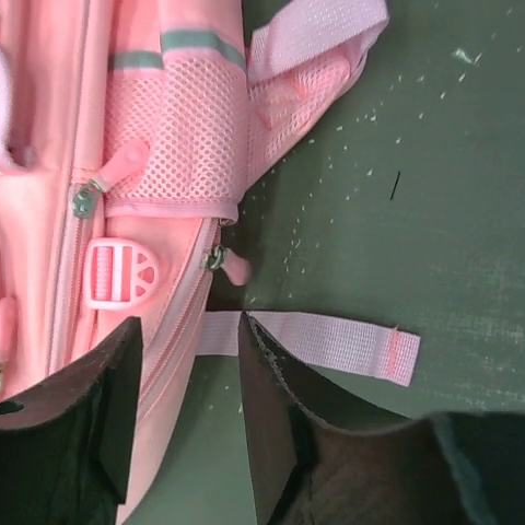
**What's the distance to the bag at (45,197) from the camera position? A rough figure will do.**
20 centimetres

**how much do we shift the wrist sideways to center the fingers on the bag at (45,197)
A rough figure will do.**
left by 7 centimetres

